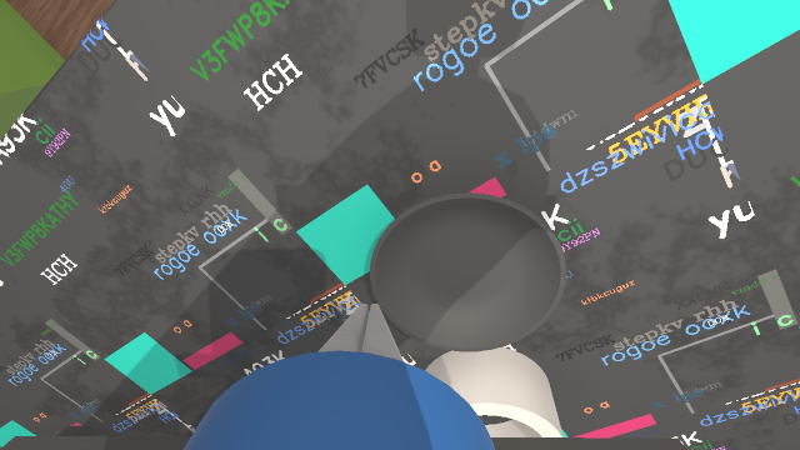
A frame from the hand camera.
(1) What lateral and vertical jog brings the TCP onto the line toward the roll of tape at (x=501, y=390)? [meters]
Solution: 0.075 right, 0.102 down
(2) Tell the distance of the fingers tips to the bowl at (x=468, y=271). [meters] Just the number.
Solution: 0.124
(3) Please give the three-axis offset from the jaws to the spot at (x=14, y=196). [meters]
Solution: 0.247 left, 0.011 up, 0.137 forward
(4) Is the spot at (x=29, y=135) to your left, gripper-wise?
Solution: yes
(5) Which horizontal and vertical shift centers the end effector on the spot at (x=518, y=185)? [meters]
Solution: 0.078 right, 0.026 up
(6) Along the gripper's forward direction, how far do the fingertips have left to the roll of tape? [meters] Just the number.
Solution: 0.085
